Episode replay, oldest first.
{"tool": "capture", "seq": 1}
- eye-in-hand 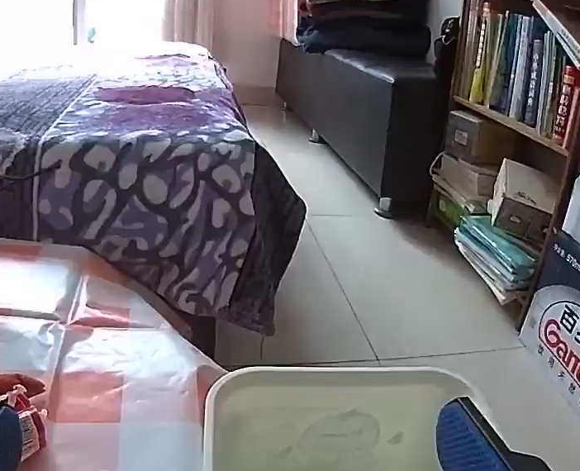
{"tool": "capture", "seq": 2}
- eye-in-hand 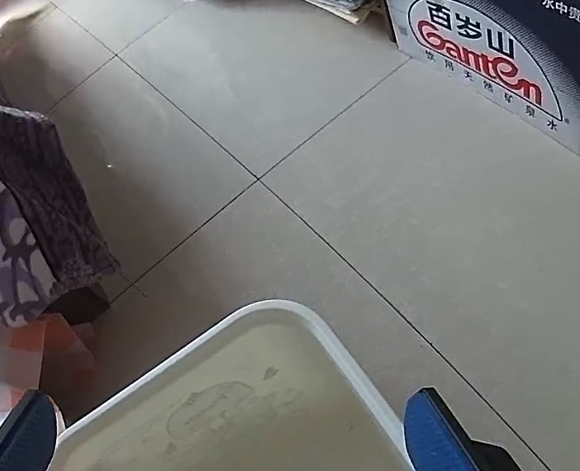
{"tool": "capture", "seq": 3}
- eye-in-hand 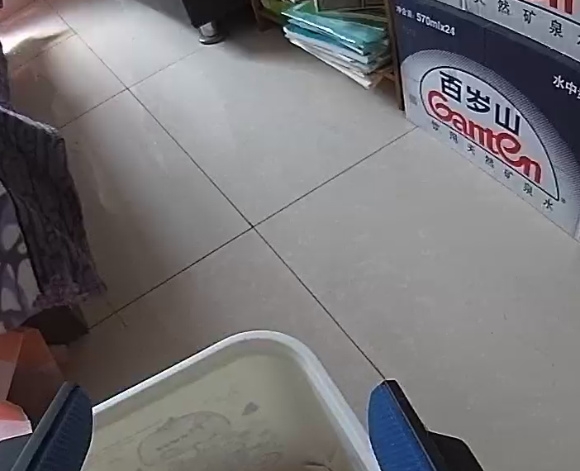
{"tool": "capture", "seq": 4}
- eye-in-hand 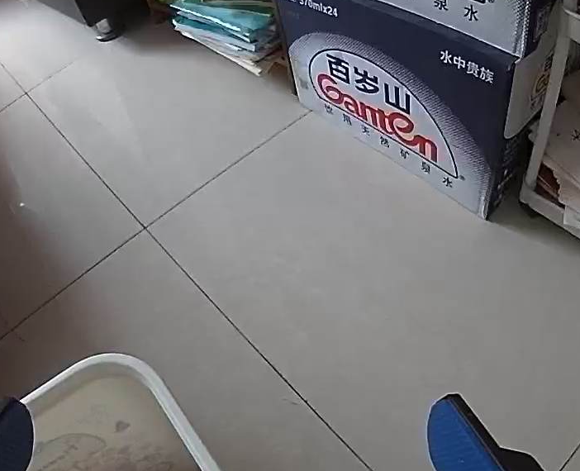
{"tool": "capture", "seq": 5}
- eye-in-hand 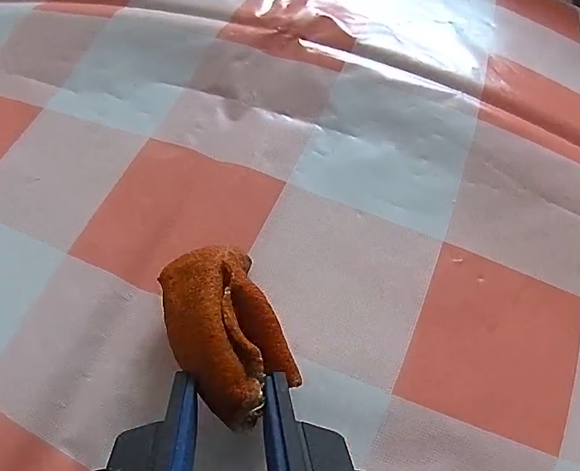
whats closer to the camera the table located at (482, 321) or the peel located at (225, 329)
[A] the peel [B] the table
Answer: [A] the peel
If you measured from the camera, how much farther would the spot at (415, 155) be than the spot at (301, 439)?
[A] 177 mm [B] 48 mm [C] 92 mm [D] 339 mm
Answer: [C] 92 mm
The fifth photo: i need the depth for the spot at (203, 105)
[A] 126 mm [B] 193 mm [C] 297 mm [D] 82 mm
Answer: [B] 193 mm
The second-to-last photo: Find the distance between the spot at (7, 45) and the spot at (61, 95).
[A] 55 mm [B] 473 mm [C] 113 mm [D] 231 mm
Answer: [B] 473 mm
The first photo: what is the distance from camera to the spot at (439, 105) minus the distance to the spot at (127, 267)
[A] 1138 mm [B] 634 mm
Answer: [B] 634 mm
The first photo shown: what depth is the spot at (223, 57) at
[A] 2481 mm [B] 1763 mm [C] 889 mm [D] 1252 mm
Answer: [A] 2481 mm
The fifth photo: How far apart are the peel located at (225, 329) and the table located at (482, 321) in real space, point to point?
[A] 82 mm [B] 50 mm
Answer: [A] 82 mm
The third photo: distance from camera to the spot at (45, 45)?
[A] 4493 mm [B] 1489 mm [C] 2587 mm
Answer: [B] 1489 mm
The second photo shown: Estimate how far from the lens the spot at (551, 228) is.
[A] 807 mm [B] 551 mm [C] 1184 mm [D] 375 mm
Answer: [B] 551 mm
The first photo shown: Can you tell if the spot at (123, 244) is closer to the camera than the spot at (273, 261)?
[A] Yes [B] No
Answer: [A] Yes
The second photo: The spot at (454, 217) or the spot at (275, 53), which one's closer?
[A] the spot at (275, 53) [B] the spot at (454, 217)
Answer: [B] the spot at (454, 217)
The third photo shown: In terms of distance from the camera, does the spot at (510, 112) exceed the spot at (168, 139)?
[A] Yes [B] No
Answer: [B] No
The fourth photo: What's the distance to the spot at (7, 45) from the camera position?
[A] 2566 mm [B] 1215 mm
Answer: [B] 1215 mm
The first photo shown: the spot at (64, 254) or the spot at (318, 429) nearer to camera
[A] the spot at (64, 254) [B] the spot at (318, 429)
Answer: [B] the spot at (318, 429)
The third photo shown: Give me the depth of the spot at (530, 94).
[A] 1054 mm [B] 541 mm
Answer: [B] 541 mm
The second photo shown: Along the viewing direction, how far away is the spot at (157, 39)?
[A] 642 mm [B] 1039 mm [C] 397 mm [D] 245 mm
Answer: [B] 1039 mm
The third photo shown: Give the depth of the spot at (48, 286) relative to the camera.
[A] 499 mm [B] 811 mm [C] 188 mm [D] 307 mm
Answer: [A] 499 mm
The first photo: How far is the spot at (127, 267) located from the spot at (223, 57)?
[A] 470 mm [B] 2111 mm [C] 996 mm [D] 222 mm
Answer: [B] 2111 mm
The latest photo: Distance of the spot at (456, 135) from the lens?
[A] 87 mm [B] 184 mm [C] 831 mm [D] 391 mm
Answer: [B] 184 mm
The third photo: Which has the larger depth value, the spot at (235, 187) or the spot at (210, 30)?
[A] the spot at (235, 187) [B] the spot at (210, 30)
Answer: [B] the spot at (210, 30)
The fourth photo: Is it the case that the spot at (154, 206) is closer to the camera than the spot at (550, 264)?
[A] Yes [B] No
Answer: [B] No
